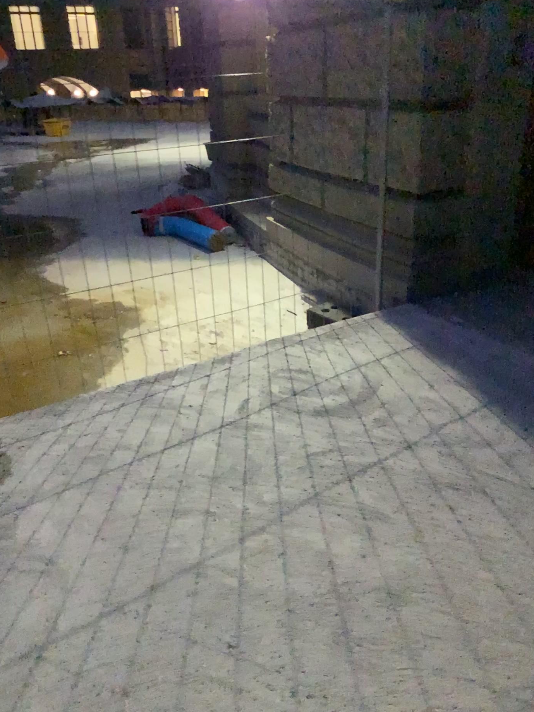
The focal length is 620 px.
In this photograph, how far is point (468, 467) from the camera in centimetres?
234

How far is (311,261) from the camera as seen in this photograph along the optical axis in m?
3.61

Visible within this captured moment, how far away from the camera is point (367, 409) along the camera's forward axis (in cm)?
277

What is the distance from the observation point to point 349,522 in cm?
211

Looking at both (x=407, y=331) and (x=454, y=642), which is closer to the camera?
(x=454, y=642)

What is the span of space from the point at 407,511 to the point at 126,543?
3.18ft

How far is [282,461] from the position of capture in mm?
2453

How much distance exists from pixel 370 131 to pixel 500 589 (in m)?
2.69

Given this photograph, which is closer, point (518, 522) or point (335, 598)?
point (335, 598)

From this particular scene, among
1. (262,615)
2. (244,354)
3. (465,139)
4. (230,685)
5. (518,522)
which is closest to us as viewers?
(230,685)

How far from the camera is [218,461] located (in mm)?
2483

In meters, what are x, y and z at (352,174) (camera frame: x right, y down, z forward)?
(0.54, -1.15, 3.90)

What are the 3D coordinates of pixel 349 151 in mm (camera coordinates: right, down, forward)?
(530, -1313, 3944)

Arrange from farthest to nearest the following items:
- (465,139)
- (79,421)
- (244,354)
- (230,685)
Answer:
1. (465,139)
2. (244,354)
3. (79,421)
4. (230,685)

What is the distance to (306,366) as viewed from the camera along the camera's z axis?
10.5 feet

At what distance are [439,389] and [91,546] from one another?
1.69 m

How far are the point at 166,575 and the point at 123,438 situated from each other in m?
0.86

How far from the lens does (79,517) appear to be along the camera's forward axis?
221 centimetres

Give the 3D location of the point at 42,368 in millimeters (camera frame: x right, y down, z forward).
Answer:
(-1393, 80, 3825)

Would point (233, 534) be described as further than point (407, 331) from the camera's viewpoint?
No

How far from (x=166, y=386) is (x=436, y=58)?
2.36 metres

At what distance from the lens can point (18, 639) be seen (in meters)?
1.76

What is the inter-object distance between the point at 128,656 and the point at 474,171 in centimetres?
328
